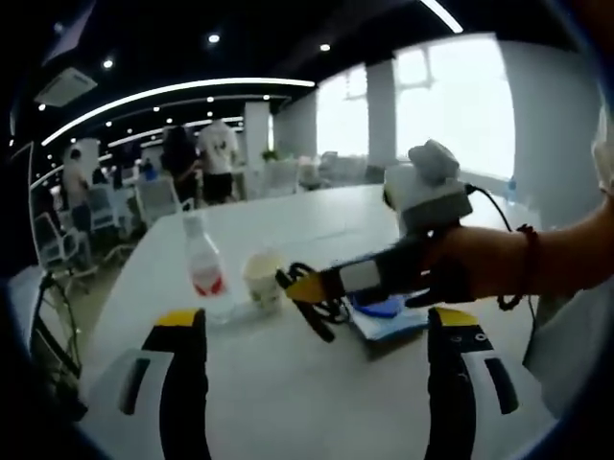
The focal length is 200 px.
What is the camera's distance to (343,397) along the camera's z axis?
0.541ft

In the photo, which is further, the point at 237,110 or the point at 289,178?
the point at 237,110

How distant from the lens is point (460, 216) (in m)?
0.129

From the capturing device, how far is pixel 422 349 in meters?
0.214

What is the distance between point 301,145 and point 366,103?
253.1 centimetres

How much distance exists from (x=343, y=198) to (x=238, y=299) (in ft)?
2.611

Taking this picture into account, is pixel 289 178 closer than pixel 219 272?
No

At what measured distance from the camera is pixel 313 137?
4.628 meters

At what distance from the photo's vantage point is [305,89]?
14.457 ft

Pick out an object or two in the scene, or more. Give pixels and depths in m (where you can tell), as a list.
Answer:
- plastic bottle [201,261]: 0.232 m
- paper cup [263,276]

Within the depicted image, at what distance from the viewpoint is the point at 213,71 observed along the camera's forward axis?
2.716 meters

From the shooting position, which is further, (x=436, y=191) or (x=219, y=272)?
(x=219, y=272)

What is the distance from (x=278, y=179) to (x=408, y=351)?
2.215 m

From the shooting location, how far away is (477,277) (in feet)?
0.386

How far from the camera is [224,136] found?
224.1 cm

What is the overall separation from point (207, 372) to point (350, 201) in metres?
0.884

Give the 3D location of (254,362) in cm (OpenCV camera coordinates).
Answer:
(-7.8, 17.8, 21.0)

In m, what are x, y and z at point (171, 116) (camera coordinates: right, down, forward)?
(-4.242, -3.197, 4.249)
